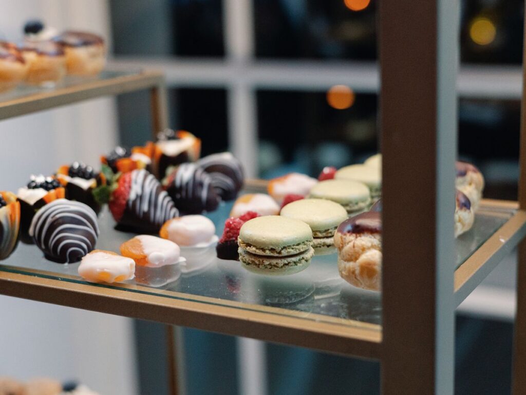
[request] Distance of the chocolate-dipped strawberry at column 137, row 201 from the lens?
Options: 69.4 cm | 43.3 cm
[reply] 69.4 cm
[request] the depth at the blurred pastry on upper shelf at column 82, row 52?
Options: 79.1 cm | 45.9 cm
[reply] 79.1 cm
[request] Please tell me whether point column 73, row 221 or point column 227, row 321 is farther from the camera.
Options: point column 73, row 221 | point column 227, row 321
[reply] point column 73, row 221
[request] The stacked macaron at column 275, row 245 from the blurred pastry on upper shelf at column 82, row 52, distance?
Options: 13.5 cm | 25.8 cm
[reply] 25.8 cm
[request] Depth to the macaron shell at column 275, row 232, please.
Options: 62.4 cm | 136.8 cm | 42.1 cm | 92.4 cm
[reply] 62.4 cm
